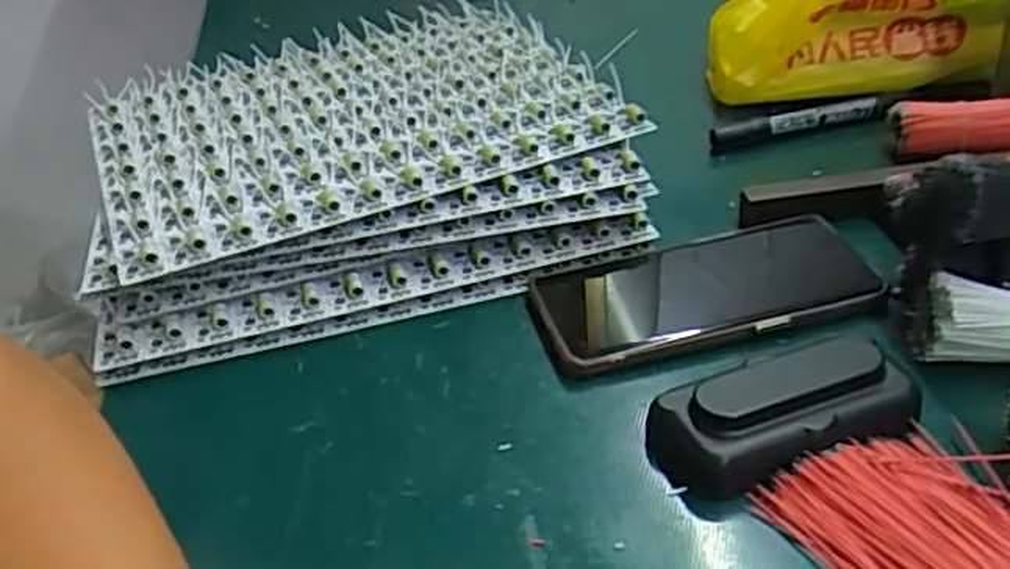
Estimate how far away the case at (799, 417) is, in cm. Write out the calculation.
Endpoints: (652, 465), (910, 377)
Actual span ≈ 10.8 cm
Span in pixels = √((910 - 652)² + (465 - 377)²) = 273 px
Focal length ≈ 900 px
Depth = focal length × actual span / span in pixels = 900 × 10.8 / 273 = 35.6 cm
